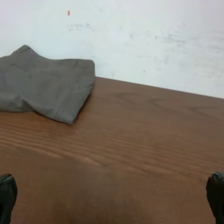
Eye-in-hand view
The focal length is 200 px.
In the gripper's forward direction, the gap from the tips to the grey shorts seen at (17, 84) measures 36.7 centimetres.
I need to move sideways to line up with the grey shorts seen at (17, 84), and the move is 21.4 centimetres left.
